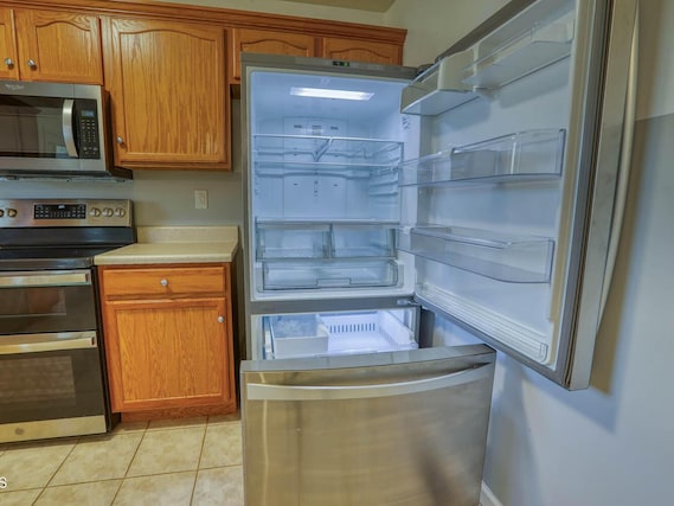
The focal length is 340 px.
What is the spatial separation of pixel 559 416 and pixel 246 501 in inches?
35.9

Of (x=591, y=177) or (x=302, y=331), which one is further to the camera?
(x=302, y=331)

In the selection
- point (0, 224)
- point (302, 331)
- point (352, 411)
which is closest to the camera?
point (352, 411)

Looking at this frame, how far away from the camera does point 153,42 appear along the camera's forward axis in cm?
166

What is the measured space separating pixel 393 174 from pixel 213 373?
131 cm

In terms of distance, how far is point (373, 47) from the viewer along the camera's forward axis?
6.17 ft

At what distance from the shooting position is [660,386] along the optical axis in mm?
738

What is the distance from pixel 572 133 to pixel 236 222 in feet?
5.96

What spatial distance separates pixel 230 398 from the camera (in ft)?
5.82

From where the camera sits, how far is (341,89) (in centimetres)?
136

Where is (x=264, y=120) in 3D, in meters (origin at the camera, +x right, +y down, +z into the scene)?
(-0.33, -0.60, 1.53)

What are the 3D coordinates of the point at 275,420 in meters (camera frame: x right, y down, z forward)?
(-0.17, 0.45, 0.92)

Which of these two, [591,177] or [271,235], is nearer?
[591,177]

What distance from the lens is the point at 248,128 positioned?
1180mm

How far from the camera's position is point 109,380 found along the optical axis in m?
1.60

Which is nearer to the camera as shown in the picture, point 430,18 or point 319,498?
point 319,498

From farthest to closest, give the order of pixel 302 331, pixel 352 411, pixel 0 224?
pixel 0 224
pixel 302 331
pixel 352 411

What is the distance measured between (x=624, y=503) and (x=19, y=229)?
275cm

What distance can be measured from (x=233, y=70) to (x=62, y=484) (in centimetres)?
203

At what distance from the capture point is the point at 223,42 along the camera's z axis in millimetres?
1723

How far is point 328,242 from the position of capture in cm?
147

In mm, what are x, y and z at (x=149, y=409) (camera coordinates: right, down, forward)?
(-944, 786, 1681)

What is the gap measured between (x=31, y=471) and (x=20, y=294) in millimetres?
758
